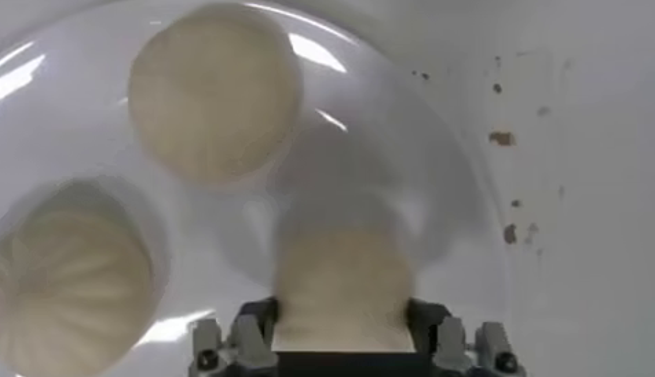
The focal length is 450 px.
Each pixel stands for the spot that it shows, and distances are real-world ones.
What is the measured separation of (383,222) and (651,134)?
7.07 inches

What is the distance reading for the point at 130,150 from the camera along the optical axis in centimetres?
23.7

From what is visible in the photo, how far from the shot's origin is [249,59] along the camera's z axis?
22.9 centimetres

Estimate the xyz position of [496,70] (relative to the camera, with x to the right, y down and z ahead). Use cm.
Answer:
(10.0, -6.9, 27.0)

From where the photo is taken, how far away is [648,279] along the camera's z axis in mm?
275

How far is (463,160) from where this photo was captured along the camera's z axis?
255 millimetres

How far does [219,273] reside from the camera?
9.59 inches

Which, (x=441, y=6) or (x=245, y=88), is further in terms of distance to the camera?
(x=441, y=6)

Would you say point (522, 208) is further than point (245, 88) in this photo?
Yes

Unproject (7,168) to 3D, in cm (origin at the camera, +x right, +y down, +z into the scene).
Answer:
(-16.2, -1.0, 22.3)

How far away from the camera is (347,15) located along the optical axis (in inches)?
10.30

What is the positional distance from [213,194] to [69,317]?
0.093 metres

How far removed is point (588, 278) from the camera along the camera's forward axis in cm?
26.9

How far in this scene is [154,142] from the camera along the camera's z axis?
0.230m

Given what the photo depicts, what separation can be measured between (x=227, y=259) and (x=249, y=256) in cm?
1.2

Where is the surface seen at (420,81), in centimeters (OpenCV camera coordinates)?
(5.4, -6.2, 26.4)

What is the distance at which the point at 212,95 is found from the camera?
0.746 ft

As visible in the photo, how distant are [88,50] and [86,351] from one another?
150 millimetres

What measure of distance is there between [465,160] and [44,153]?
0.736ft

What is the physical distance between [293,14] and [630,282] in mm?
254

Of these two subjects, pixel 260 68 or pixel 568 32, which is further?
pixel 568 32
